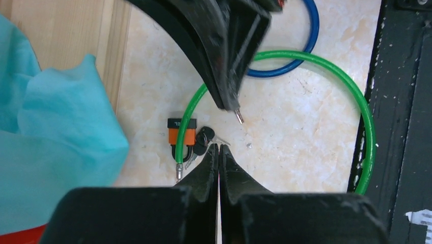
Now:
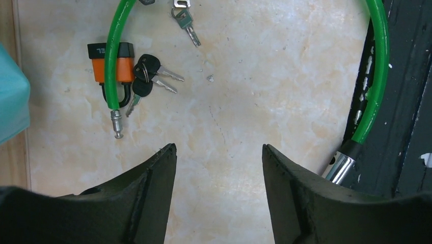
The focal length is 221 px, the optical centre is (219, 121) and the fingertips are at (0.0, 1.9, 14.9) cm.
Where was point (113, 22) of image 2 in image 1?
[188, 106]
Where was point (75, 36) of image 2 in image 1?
[155, 110]
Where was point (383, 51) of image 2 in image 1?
[371, 136]
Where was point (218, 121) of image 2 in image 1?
[252, 177]
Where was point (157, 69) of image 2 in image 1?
[212, 137]
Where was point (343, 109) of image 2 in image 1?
[344, 174]
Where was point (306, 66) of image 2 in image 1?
[318, 141]
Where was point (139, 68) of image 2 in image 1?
[200, 136]
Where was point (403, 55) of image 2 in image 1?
[385, 138]
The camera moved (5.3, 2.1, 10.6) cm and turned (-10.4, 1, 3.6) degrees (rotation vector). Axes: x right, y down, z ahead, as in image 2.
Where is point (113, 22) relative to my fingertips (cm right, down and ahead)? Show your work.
Same point in image 1: (188, 106)
Lens distortion: small
With the camera's turn undone = (188, 106) rotated by (10.4, -1, -3.6) degrees = (181, 67)
Disparity in x = 181 − 113 = 68 px
Pixels from centre = 181 − 219 = -38 px
Depth = (focal length × move right − pixels from centre × move ahead) / disparity = (221 × 5.3 − (-38) × 10.6) / 68 = (1171.3 − (-402.8)) / 68 = 1574.1 / 68 = 23.1 cm
Right of the camera ≈ -11.2 cm
Down from the camera ≈ -10.6 cm
Offset = (right, down, depth) − fingertips = (-11.2, -10.6, 23.1) − (0.0, 1.9, 14.9) = (-11.2, -12.5, 8.2) cm
Between the fingers? no
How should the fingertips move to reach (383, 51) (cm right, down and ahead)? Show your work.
Same point in image 1: (371, 136)
Lens distortion: small
With the camera's turn undone = (371, 136) rotated by (10.4, -1, -3.6) degrees = (366, 86)
Disparity in y = 86 − 51 = 35 px
Pixels from centre = 86 − 121 = -35 px
Depth = (focal length × move down − pixels from centre × move ahead) / disparity = (221 × 2.1 − (-35) × 10.6) / 35 = (464.1 − (-371)) / 35 = 835.1 / 35 = 23.9 cm
Right of the camera ≈ 18.0 cm
Down from the camera ≈ -7.7 cm
Offset = (right, down, depth) − fingertips = (18.0, -7.7, 23.9) − (0.0, 1.9, 14.9) = (18.0, -9.6, 9.0) cm
Between the fingers? no
